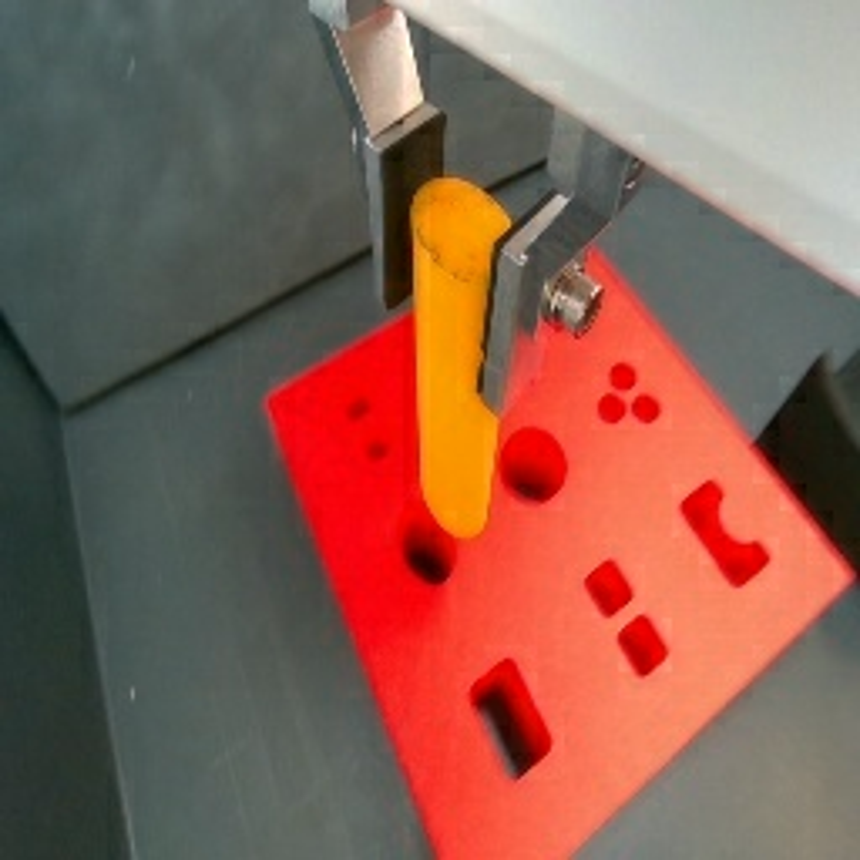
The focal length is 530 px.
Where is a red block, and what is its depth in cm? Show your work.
Pixel: (636, 562)
Endpoints: (355, 639), (770, 473)
Size in pixels = sqrt((770 - 355)^2 + (639 - 473)^2) = 447 px
True size ≈ 23.3 cm
Distance = focal length * true size / size in pixels = 530 * 23.3 / 447 = 27.6 cm
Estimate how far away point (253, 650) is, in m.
0.301
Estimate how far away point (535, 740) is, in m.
0.250
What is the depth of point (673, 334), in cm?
38.7
